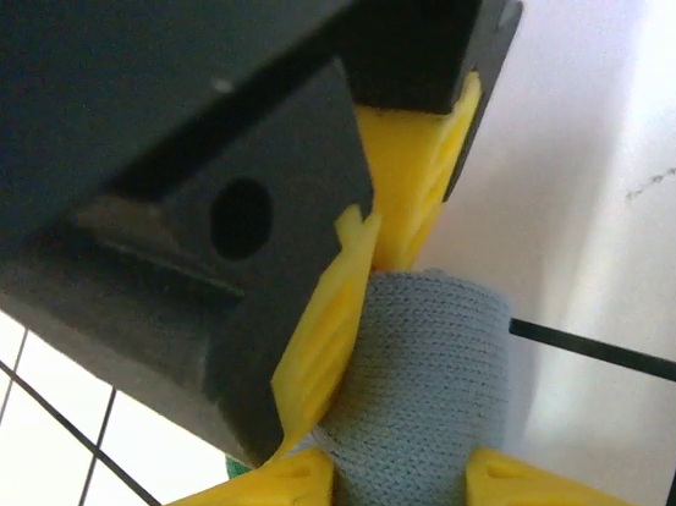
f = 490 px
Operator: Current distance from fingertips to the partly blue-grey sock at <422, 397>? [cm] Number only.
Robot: 2.5
